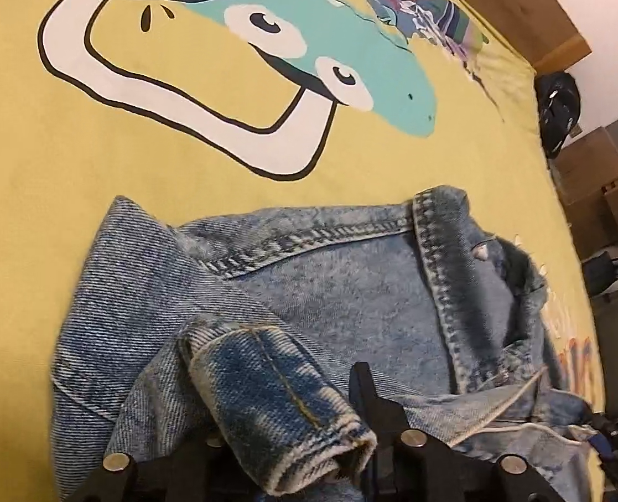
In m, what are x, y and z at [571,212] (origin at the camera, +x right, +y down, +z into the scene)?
(1.347, -0.232, 1.365)

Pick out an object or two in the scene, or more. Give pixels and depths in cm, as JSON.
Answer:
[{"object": "light-blue denim jacket", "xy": [338, 288], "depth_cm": 17.6}]

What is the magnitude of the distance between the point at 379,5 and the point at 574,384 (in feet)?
2.688

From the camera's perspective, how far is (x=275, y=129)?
228 millimetres

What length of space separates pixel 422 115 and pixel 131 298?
0.403m

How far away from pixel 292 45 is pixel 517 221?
0.405m

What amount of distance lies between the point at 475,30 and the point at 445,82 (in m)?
0.663

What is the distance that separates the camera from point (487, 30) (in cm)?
95.6

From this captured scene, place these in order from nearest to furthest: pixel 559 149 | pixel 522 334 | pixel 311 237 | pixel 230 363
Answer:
pixel 230 363
pixel 311 237
pixel 522 334
pixel 559 149

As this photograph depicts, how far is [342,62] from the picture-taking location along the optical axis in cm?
34.0

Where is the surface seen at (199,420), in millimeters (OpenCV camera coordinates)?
(-34, 51, 91)

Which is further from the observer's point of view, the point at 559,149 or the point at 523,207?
the point at 559,149

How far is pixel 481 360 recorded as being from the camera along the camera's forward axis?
204mm

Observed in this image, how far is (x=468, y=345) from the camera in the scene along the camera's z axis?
20.7 centimetres

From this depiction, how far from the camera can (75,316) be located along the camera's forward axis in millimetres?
99

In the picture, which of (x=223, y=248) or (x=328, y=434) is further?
(x=223, y=248)

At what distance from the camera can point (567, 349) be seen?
1.358 ft

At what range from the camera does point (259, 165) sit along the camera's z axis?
203mm
